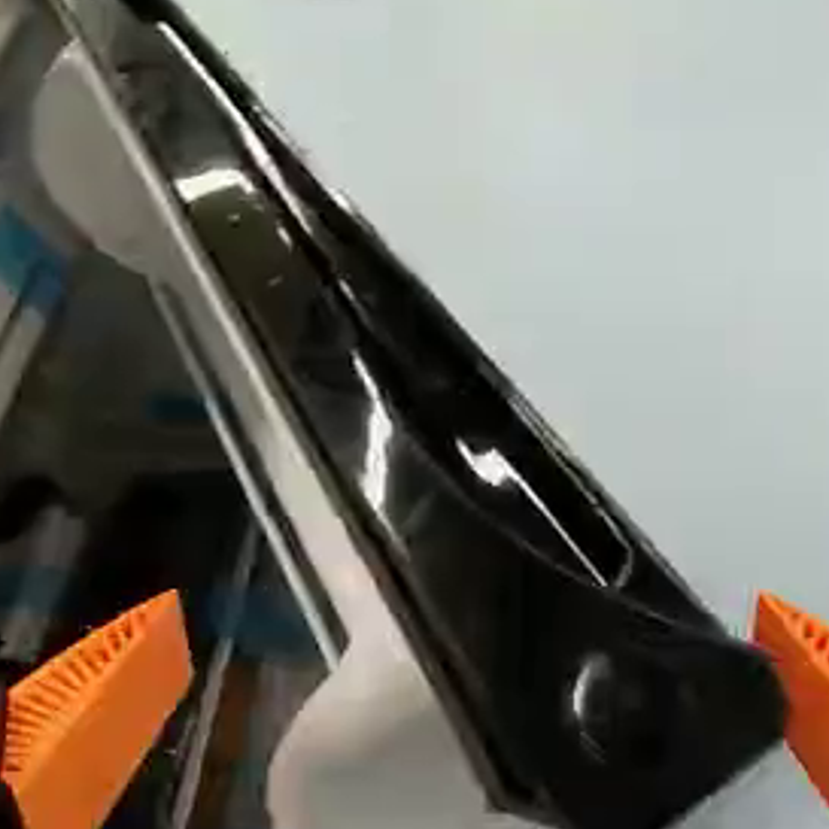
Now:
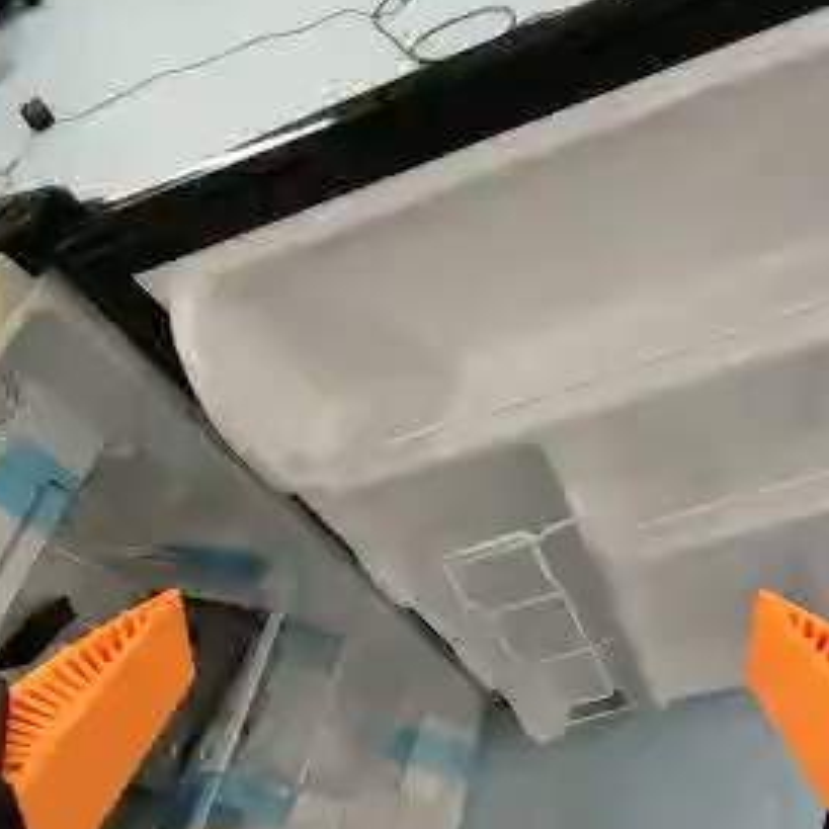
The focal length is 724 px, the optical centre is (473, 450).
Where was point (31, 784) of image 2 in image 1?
on the gripper
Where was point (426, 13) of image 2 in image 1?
out of view
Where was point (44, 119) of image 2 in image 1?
out of view
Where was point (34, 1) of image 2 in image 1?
out of view
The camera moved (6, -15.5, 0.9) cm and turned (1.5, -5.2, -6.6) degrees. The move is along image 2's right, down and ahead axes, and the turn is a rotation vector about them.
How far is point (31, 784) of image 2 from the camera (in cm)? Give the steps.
Match in image 1: it moves with the camera, so can't triangulate
Depth by eye ≈ 11.8 cm
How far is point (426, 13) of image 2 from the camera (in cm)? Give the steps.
Match in image 1: out of view, so can't triangulate
Depth by eye ≈ 218.7 cm
